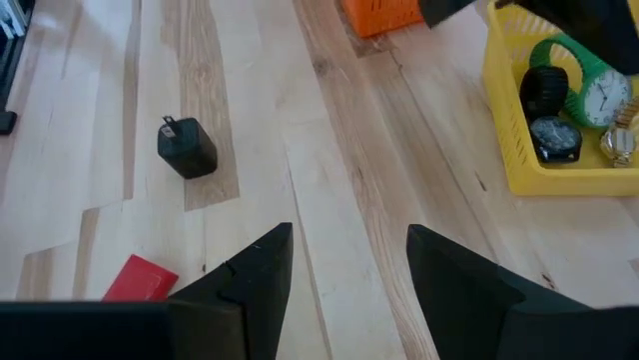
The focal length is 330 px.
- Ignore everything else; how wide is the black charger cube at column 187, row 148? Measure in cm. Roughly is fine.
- 5 cm
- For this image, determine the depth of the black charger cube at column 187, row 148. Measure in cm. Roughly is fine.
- 24 cm
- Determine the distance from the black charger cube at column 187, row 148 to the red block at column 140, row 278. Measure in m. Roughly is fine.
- 0.10 m
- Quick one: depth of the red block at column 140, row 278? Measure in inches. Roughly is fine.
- 9 in
